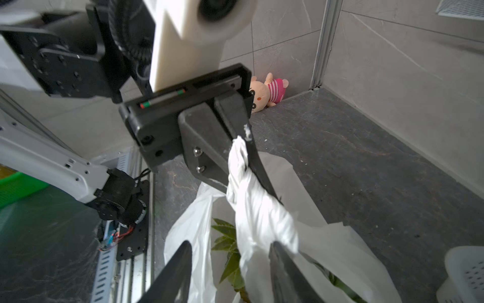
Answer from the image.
**Question:** in gripper frame, up/down to the twisted white handle strip at (238, 157)?
[A] up: 0.040m
[B] down: 0.040m
**Answer:** A

**Question:** Would a 0.06m advance of the TCP along its approach vector fall short of the twisted white handle strip at (238, 157)?
[A] Yes
[B] No
**Answer:** B

**Question:** How far should the hand move laterally to line up with the twisted white handle strip at (238, 157)?
**Answer:** right: 0.002m

